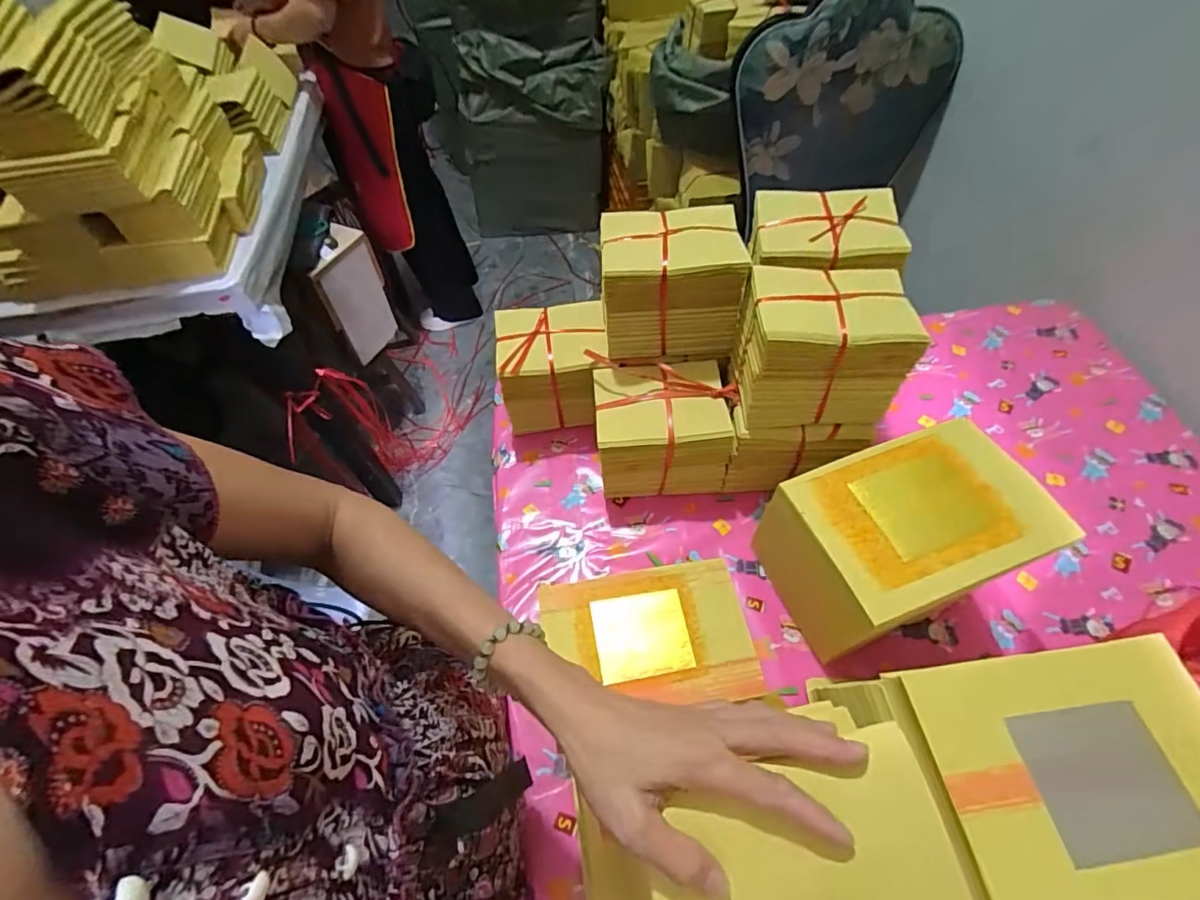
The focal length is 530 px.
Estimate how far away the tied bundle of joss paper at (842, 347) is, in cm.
60.8
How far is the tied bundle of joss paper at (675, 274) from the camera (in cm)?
67.3
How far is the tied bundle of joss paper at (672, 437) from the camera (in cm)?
71.3
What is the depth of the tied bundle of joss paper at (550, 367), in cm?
76.0
